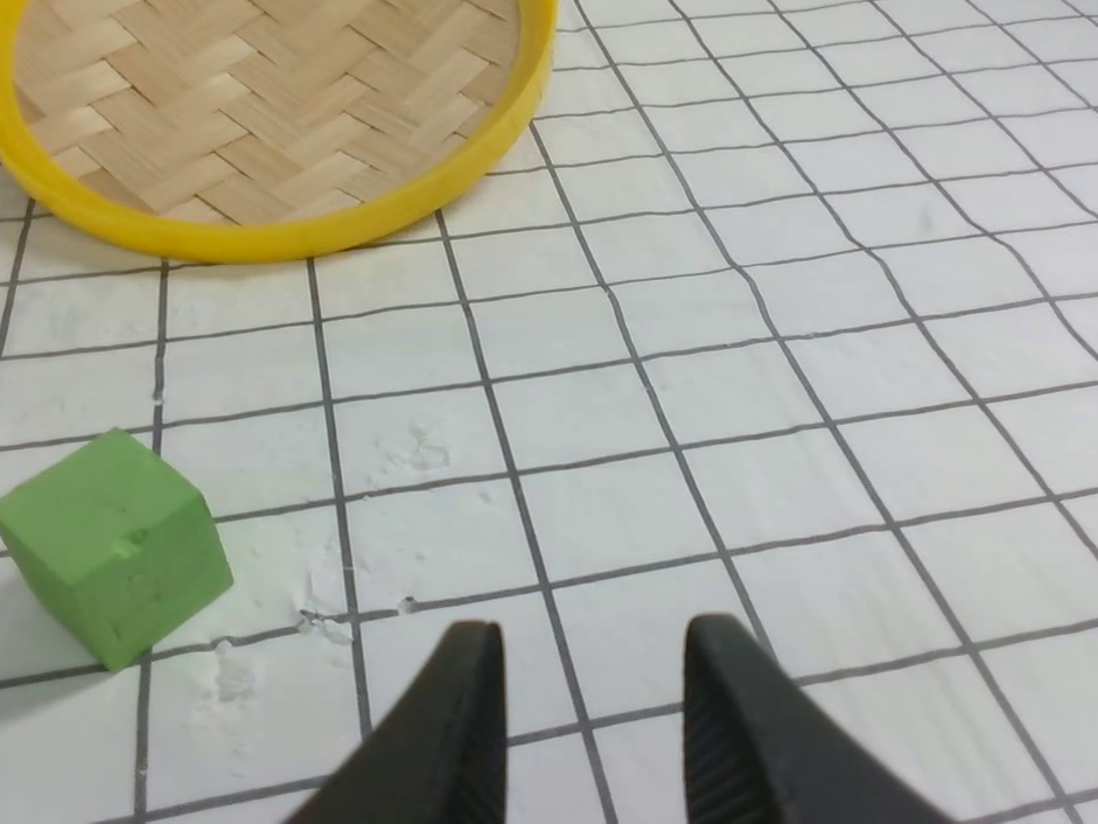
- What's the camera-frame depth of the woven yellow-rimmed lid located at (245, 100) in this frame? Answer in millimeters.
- 408 millimeters
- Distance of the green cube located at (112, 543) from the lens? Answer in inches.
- 9.0 inches
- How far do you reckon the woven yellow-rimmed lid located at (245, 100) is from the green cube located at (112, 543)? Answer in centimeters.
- 23.5 centimeters
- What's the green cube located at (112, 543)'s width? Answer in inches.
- 1.8 inches
